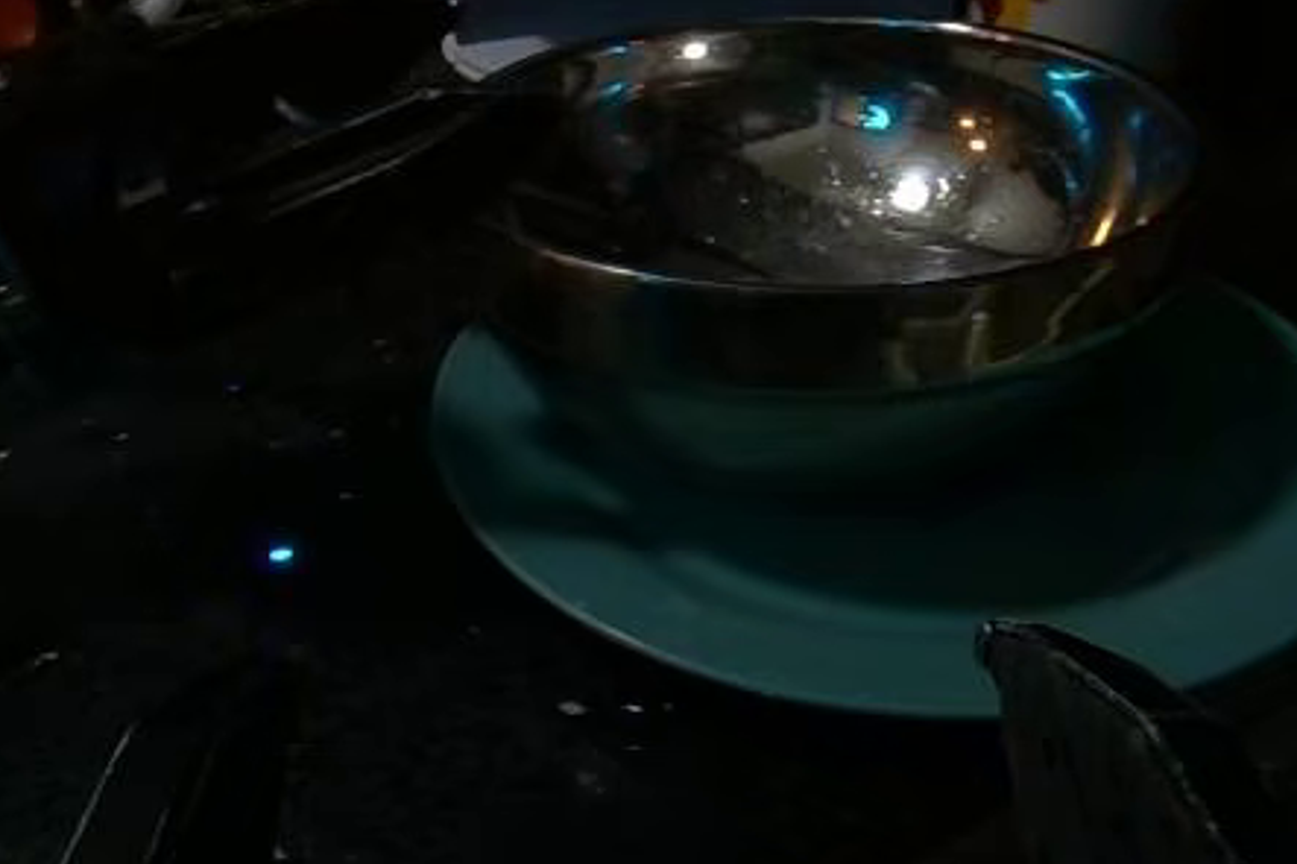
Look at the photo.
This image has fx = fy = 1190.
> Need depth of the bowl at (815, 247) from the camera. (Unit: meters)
0.293 meters
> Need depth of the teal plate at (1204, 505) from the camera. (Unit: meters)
0.246 meters
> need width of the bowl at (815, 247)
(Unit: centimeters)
12.7 centimeters
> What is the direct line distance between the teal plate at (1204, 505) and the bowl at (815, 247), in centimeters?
10.6 centimeters
